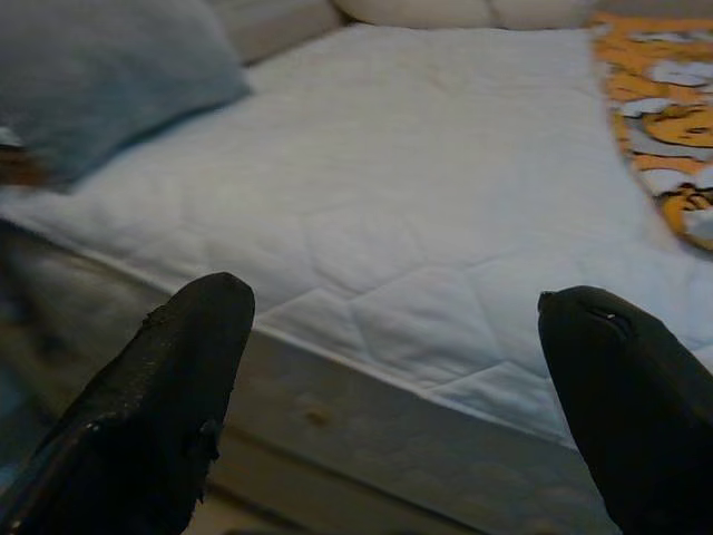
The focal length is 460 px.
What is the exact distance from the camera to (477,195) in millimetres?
527

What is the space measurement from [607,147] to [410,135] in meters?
0.267

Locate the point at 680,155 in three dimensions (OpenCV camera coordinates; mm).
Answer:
(388, -140, 553)

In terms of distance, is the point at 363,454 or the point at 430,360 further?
the point at 363,454

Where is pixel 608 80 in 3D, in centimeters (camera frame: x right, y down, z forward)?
(44.3, -33.9, 81.3)

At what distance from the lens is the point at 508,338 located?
0.400 meters

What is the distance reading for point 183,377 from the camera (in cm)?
6.7

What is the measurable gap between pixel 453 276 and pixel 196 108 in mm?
566

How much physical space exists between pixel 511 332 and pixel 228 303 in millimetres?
353

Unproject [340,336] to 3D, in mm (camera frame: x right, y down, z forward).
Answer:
(-20, 65, 451)

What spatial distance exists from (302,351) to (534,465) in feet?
0.811

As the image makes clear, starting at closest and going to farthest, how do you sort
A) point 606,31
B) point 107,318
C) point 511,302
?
point 511,302, point 107,318, point 606,31

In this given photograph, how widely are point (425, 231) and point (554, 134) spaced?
12.33 inches

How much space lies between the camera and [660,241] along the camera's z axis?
0.433m

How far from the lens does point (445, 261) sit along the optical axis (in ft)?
1.464

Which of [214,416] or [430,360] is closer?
[214,416]

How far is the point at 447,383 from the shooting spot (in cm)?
41.3

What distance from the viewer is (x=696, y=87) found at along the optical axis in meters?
0.749

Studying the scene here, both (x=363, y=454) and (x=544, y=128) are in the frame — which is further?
(x=544, y=128)

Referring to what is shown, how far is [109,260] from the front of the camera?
0.569 meters

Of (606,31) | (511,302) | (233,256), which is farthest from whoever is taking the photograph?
(606,31)

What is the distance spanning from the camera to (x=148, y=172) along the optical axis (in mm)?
610

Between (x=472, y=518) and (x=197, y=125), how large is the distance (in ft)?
2.278
